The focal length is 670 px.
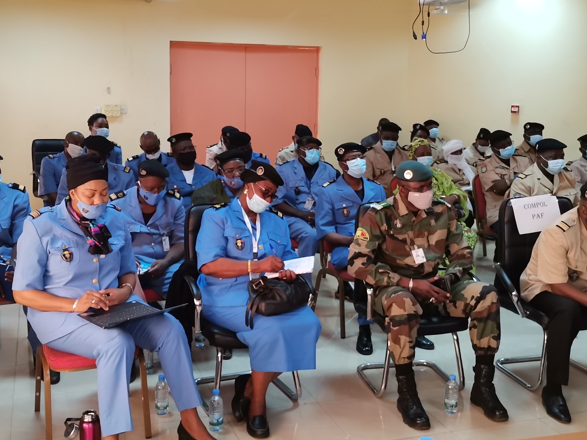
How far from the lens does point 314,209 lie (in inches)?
222

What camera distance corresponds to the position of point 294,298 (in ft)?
11.7

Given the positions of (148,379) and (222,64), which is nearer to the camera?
(148,379)

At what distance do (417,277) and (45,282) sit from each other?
204 cm

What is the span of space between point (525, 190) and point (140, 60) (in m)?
5.21

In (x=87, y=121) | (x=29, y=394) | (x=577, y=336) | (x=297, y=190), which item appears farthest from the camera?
(x=87, y=121)

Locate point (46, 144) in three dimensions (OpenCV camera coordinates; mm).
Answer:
(-2886, -880, 7795)

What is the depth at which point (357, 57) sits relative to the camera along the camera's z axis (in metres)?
9.76

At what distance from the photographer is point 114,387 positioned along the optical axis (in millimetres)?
3021

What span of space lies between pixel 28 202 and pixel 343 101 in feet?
19.7

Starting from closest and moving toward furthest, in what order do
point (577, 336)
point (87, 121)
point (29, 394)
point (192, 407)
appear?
1. point (192, 407)
2. point (29, 394)
3. point (577, 336)
4. point (87, 121)

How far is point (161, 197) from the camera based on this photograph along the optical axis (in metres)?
4.69

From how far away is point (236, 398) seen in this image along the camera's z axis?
12.1 ft

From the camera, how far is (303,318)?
360 cm

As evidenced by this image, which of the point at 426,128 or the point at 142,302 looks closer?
the point at 142,302

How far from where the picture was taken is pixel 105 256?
3.35 meters

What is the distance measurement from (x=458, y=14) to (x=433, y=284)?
6.59m

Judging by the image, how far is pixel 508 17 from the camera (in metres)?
8.97

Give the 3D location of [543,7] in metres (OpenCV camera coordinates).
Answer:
(3.26, -2.78, 8.70)

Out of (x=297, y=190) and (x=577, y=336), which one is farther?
(x=297, y=190)

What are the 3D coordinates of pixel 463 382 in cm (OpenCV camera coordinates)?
(103, 98, 405)

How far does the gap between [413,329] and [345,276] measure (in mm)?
1113

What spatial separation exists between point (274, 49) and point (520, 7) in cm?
338
